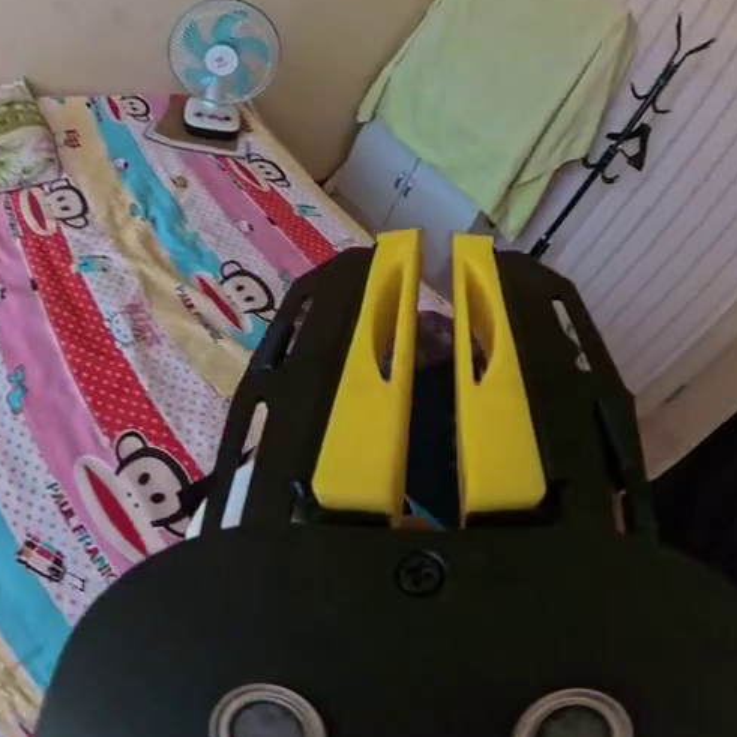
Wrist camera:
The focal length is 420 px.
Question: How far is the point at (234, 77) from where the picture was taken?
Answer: Estimated at 116.5cm.

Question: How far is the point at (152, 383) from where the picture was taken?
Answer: Estimated at 74.6cm.

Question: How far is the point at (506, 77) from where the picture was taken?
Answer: Estimated at 161.6cm.

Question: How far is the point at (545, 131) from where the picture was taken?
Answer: Estimated at 163.0cm.

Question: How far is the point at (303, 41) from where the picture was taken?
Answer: Estimated at 152.4cm.

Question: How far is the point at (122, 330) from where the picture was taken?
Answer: Estimated at 77.6cm.

